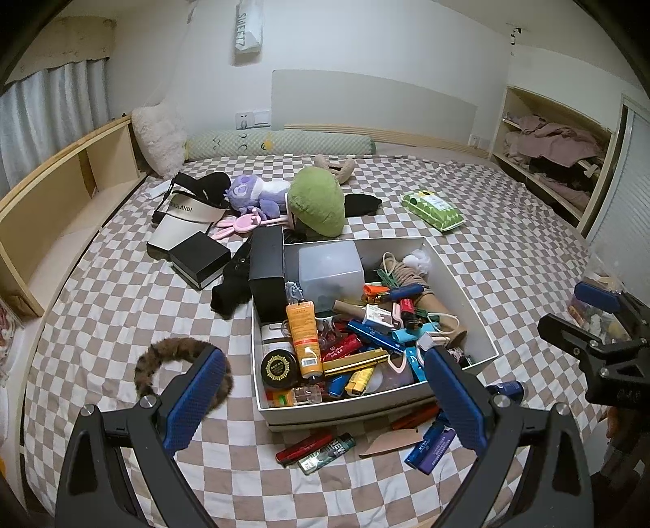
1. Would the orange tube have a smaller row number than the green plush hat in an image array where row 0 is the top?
no
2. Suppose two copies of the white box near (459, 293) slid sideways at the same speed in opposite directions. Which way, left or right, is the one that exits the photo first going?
right
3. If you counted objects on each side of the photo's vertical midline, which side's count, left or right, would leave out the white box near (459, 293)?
left
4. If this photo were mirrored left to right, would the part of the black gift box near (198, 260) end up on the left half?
no
